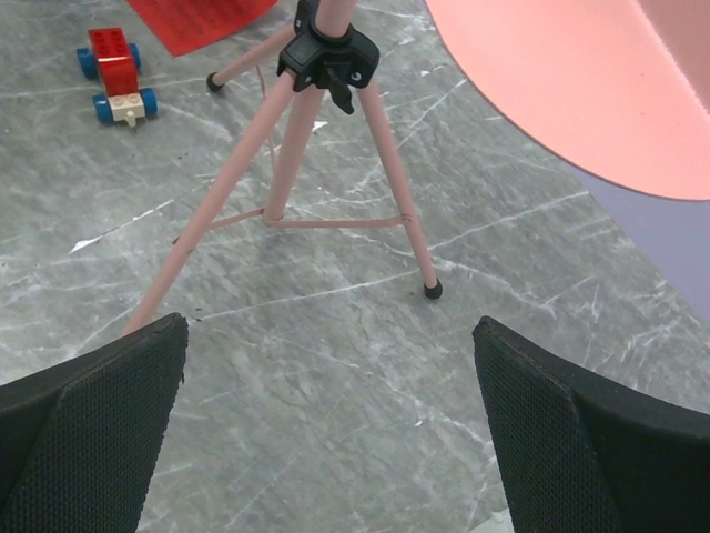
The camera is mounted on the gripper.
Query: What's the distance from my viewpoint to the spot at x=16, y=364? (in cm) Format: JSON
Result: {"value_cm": 40.4}
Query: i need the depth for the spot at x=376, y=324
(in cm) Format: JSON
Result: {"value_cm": 51.7}
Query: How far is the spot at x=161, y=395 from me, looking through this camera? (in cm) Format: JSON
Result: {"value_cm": 12.9}
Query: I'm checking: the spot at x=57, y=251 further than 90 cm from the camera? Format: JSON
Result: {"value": false}
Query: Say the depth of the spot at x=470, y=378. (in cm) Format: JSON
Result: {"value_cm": 52.7}
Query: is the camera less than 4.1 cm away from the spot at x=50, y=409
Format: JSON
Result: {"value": false}
